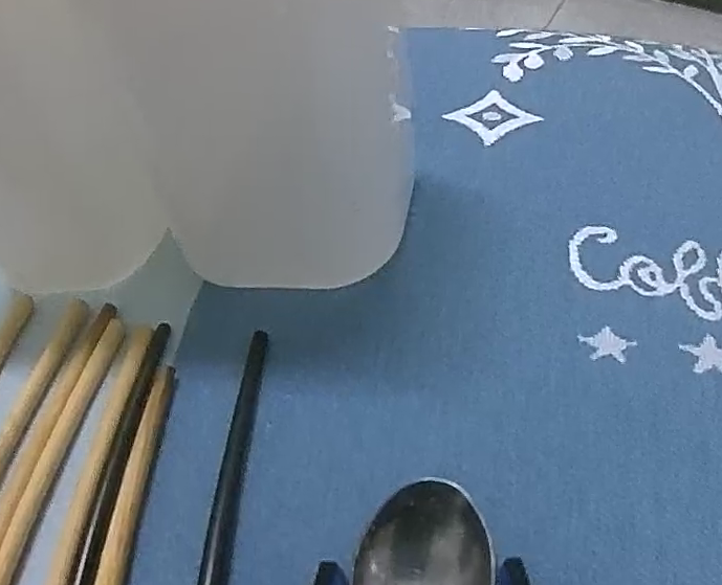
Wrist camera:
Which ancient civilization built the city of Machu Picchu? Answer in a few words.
The Inca.
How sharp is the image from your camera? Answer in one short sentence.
The image is a little soft and grainy, but the main objects are still clear.
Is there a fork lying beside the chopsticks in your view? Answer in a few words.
No, there isn't.
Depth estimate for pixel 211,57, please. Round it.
12 cm
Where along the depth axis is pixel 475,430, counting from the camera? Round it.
14 cm
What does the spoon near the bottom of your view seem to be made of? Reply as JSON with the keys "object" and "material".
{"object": "spoon", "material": "metal"}
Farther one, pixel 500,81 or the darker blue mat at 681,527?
pixel 500,81
